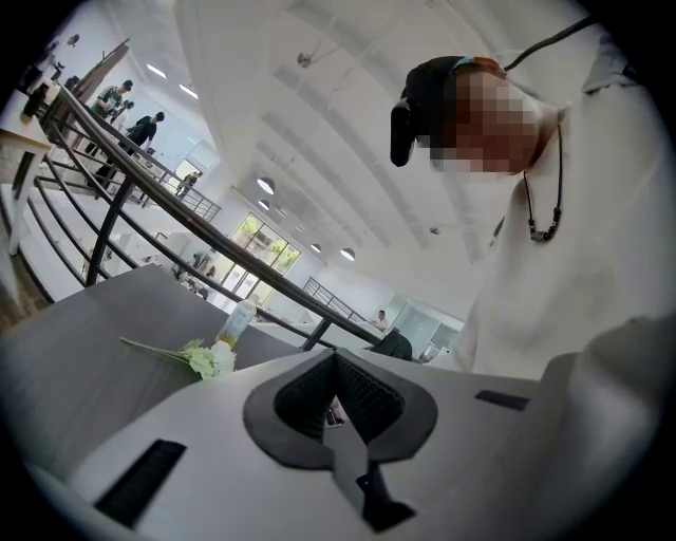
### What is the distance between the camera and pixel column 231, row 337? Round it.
about 42 centimeters

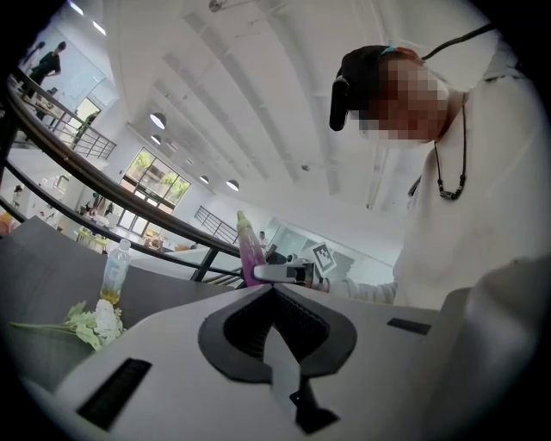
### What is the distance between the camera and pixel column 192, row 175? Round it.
about 601 centimeters

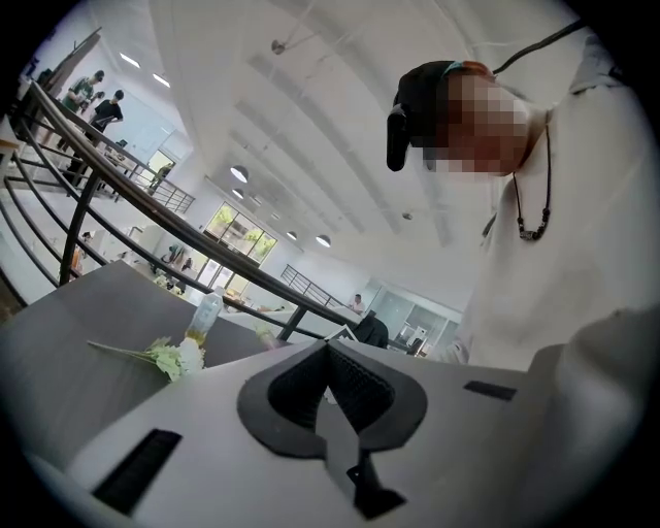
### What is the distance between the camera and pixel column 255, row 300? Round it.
about 685 centimeters

